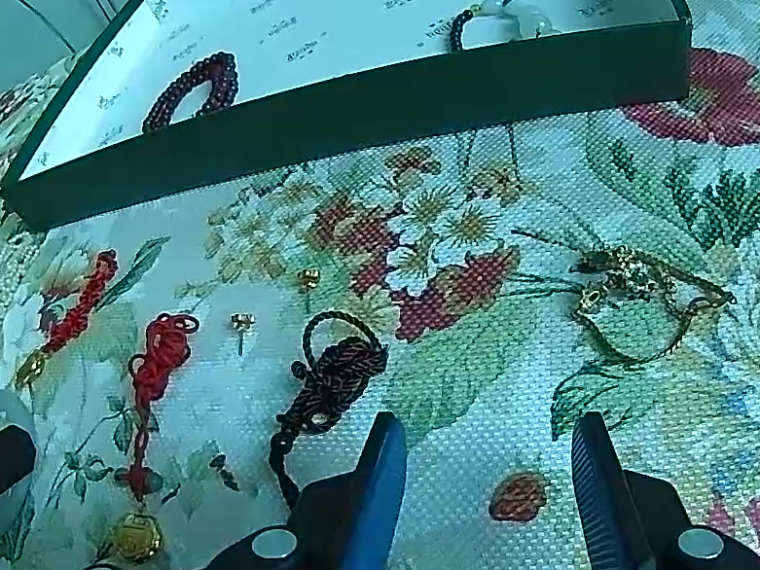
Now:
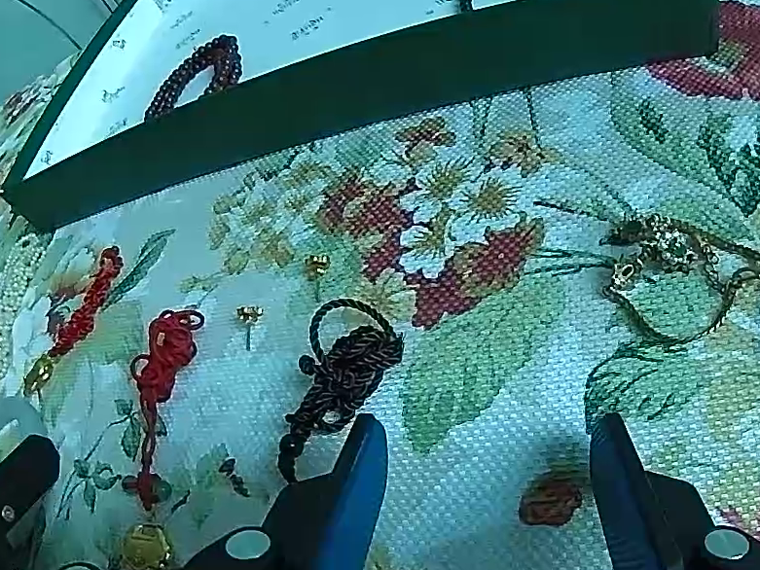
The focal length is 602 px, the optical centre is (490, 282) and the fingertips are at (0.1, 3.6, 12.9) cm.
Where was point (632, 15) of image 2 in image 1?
[610, 60]
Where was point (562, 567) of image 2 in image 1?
[528, 559]
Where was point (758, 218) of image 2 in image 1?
[715, 253]
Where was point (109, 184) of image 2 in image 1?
[105, 189]
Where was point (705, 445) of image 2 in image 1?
[658, 453]
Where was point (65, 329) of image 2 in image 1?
[59, 326]
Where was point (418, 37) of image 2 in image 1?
[410, 72]
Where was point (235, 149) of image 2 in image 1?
[230, 164]
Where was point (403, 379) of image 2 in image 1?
[386, 386]
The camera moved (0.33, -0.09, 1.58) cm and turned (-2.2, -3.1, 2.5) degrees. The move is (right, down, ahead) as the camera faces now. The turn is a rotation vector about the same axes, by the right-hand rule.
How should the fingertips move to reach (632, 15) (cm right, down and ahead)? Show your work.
In image 1: (610, 60)
Lens distortion: too large to triangulate
Depth by eye ≈ 17.3 cm
Right of the camera ≈ 4.5 cm
Down from the camera ≈ -8.4 cm
Offset = (right, down, depth) - fingertips = (4.5, -8.4, 17.3) - (0.1, 3.6, 12.9) = (4.4, -12.0, 4.4) cm
If I closed now, would that point be between the fingertips? no
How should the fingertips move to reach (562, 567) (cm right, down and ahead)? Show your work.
In image 1: (528, 559)
Lens distortion: large, but it mostly cancels out here
Corrected for the turn = (528, 559) rotated by (2.2, 3.1, -2.5) degrees = (571, 530)
Shift in y = 530 - 567 = -37 px
Pixels from centre = 530 - 282 = 248 px
Depth = (focal length × move down - pixels from centre × move ahead) / shift = (602 × (-0.09) - 248 × 1.58) / (-37) = (-54.18 - 391.84) / (-37) = -446.02 / (-37) = 12.1 cm
Right of the camera ≈ 1.6 cm
Down from the camera ≈ 6.3 cm
Offset = (right, down, depth) - fingertips = (1.6, 6.3, 12.1) - (0.1, 3.6, 12.9) = (1.5, 2.7, -0.8) cm
If I closed now, would that point be between the fingertips? no
